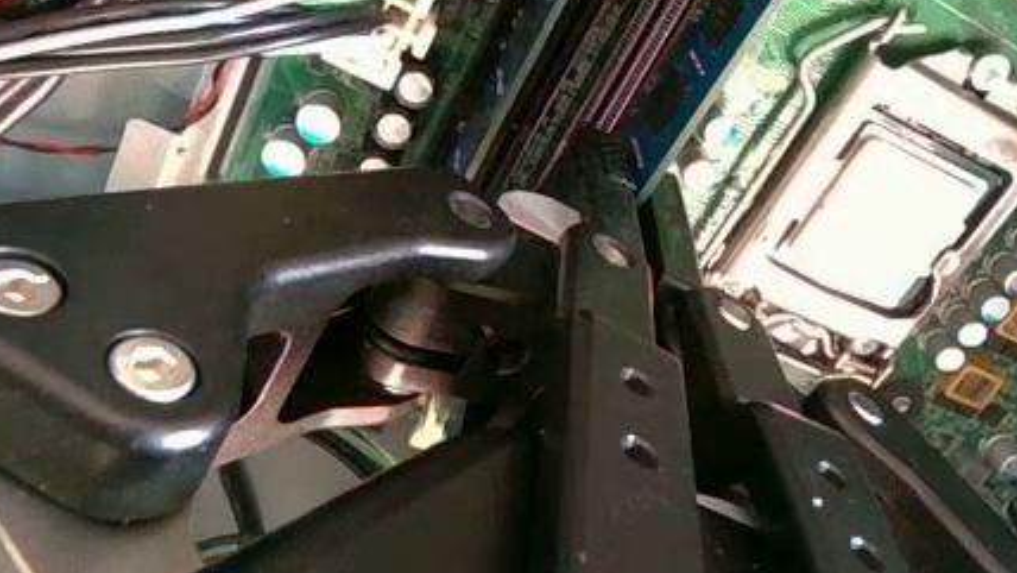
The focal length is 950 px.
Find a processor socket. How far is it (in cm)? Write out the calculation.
Location: (911, 172)
Endpoints: (795, 317), (972, 93)
Apparent span = √((972 − 795)² + (317 − 93)²) = 285 px
Actual span ≈ 5.5 cm
Distance from the camera = focal length × actual span / apparent span = 950 × 5.5 / 285 = 18.3 cm
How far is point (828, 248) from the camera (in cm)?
18.8
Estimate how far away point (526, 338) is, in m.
0.116
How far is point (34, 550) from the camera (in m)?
0.067
